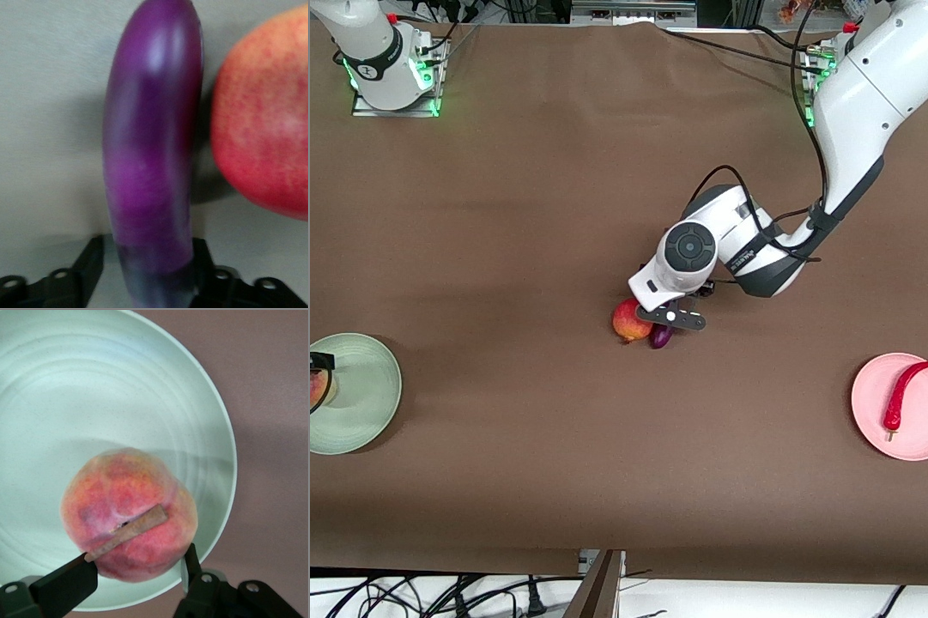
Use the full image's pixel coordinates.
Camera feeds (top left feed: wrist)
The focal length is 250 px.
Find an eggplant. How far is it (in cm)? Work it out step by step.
Location: (152, 147)
Edge pixels: (103, 152), (191, 154)
Span in pixels = √((191 - 103)² + (154 - 152)²) = 88 px
True span ≈ 3.5 cm
Depth = focal length · true span / span in pixels = 250 · 3.5 / 88 = 9.9 cm
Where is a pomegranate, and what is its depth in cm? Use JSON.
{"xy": [297, 115], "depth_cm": 7.3}
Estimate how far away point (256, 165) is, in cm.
8.2
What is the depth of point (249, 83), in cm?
8.0
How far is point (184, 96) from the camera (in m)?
0.09
